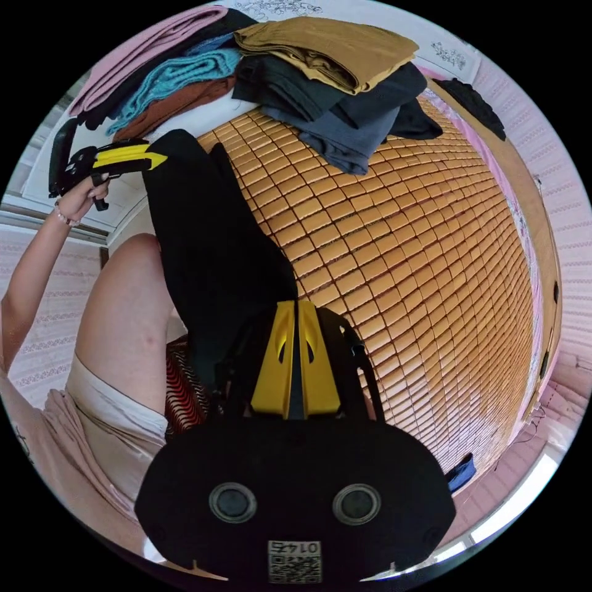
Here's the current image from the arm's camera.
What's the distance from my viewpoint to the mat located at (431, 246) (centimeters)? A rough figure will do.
27 centimeters

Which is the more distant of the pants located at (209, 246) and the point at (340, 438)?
the pants located at (209, 246)

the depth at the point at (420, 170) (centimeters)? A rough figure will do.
26 centimeters

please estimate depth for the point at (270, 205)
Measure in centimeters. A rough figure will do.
27 centimeters

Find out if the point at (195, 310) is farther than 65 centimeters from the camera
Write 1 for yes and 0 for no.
0

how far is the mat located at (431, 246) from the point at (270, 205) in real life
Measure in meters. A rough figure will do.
0.31 meters

